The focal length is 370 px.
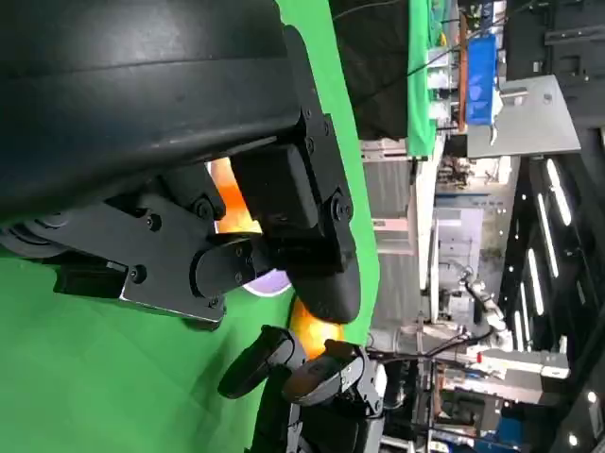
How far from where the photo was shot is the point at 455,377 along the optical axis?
3.06 m

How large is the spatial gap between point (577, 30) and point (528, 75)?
0.28 meters

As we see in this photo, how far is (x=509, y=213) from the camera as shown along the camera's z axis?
195.22 inches

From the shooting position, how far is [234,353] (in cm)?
30.5

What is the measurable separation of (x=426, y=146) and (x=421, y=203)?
1.103 ft

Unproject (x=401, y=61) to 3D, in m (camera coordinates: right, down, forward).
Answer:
(0.247, -0.440, 0.977)

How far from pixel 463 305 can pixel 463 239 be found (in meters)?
1.21

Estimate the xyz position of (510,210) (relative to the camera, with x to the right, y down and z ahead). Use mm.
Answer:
(2714, -228, 4942)

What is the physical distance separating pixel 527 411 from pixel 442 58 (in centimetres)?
519.0

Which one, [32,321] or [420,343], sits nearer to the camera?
[32,321]

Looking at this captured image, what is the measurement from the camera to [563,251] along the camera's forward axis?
460.9 centimetres

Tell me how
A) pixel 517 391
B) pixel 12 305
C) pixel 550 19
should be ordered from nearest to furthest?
1. pixel 12 305
2. pixel 550 19
3. pixel 517 391

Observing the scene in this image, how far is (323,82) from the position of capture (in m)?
0.49

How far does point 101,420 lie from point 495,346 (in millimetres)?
2666

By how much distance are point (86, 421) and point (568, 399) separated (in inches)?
225.58

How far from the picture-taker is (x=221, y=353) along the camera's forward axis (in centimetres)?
28.8

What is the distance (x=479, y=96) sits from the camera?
3.550ft

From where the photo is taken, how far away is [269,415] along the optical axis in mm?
247

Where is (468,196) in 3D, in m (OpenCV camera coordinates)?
(2.249, -0.438, 5.196)

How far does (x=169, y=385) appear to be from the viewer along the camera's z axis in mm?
237

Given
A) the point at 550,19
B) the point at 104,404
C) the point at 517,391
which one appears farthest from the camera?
the point at 517,391

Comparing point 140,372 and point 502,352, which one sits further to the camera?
point 502,352

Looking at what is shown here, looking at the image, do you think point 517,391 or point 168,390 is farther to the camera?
point 517,391
